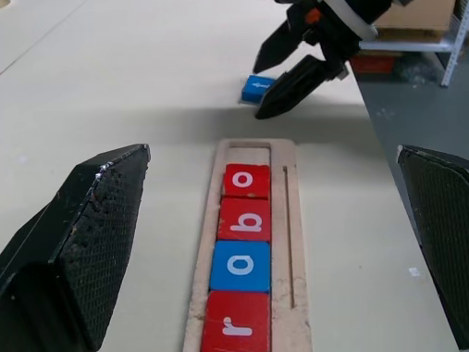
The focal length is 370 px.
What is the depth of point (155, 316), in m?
0.189
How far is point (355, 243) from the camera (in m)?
0.223
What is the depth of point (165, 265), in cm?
21.3
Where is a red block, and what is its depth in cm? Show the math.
Pixel: (237, 323)
Edges: (204, 321), (269, 321)
Size in the image = 269 - 204 = 65 px
Real size ≈ 3.1 cm
Distance from the camera = focal length × real size / size in the image = 370 × 3.1 / 65 = 17.6 cm
